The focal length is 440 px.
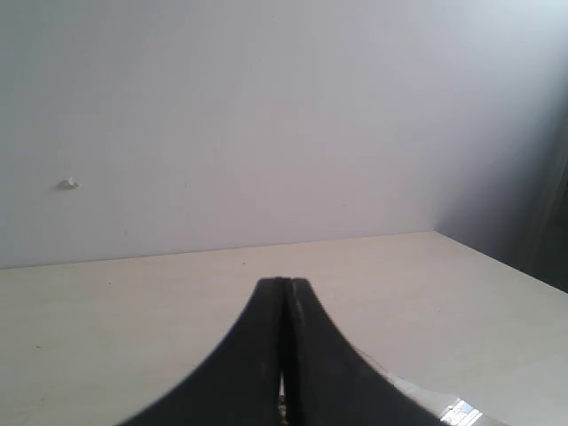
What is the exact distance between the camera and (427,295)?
29.84 inches

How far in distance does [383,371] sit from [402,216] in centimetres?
52.6

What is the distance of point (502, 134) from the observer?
106.5 cm

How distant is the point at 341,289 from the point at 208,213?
0.258 m

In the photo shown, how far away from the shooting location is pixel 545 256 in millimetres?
1376

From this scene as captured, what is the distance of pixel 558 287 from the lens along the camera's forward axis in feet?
4.415

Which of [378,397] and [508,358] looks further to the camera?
[508,358]

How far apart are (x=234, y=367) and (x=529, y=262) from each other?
1570 mm

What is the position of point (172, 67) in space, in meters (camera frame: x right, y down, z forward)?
(-0.155, -0.177, 0.621)

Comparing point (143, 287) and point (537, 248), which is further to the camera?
point (537, 248)

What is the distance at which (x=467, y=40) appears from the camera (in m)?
0.876

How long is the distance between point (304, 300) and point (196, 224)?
66.2 centimetres

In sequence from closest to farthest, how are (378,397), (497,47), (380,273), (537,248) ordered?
(378,397)
(380,273)
(497,47)
(537,248)

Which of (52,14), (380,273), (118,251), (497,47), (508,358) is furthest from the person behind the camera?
(497,47)

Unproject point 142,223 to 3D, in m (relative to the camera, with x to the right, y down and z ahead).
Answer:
(-0.221, 0.048, 0.693)

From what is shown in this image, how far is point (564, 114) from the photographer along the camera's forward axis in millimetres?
1164

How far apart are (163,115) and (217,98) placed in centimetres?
8.7

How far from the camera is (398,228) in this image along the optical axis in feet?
3.355

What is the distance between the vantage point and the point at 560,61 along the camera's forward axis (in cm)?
105.3

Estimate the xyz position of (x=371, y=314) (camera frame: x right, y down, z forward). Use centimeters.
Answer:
(13.4, 18.3, 65.9)

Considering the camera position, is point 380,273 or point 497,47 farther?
point 497,47

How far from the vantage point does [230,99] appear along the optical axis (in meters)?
0.685

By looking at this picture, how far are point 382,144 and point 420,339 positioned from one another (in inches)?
15.89
